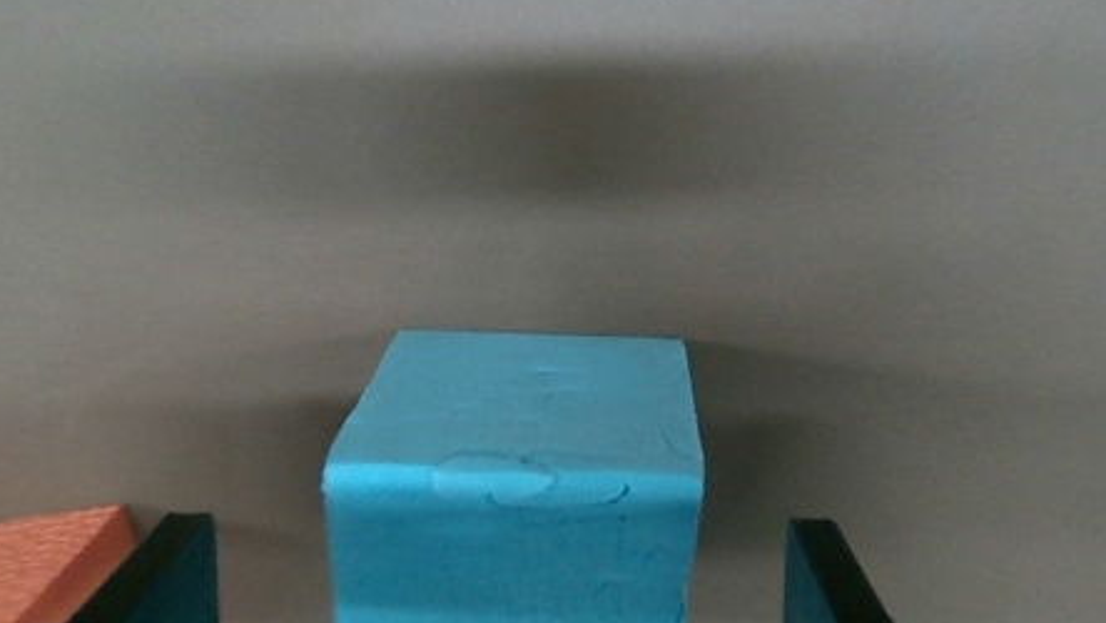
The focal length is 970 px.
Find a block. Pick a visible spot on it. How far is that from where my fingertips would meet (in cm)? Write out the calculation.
Where the fingertips would meet: at (505, 540), depth ≈ 16.4 cm
Block: at (511, 474), depth ≈ 15.2 cm
Forward = object depth - fingertip depth = 15.2 - 16.4 = -1.2 cm
Right of the fingertips ≈ 0.2 cm
Down from the fingertips ≈ -1.5 cm
Distance = √(forward² + right² + down²) = √((-1.2)² + 0.2² + (-1.5)²) = 1.9 cm
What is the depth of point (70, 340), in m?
0.214
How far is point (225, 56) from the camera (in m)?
0.199
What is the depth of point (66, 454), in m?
0.220
